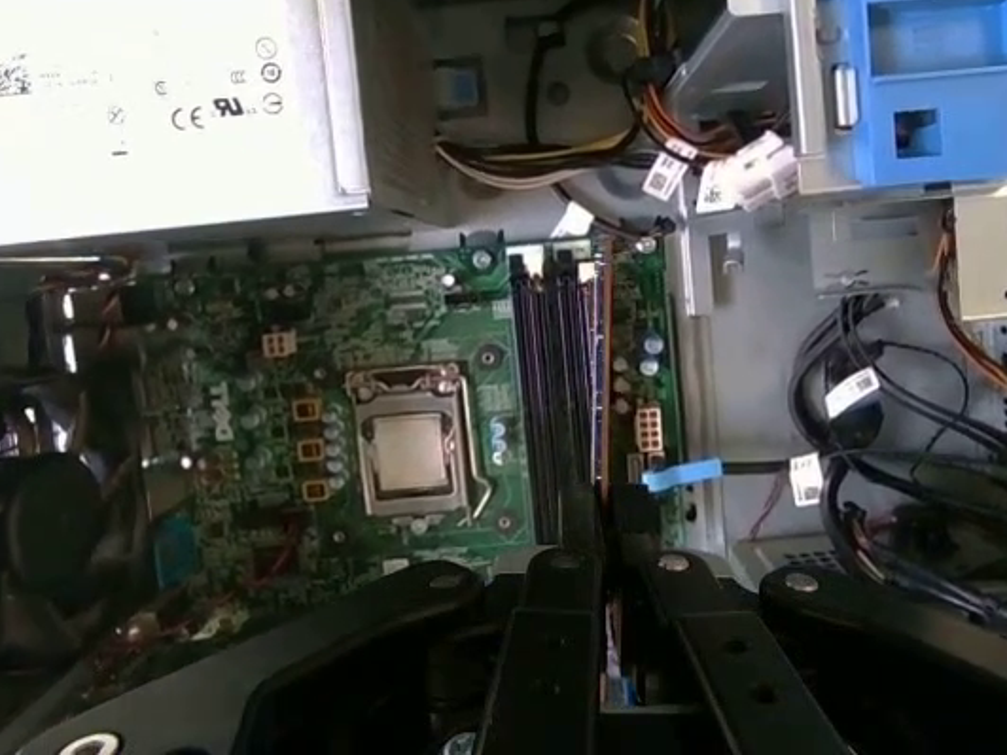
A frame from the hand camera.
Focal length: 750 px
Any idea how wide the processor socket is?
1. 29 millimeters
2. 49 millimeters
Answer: 2.
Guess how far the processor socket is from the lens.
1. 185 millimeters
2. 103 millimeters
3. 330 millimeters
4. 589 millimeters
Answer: 3.
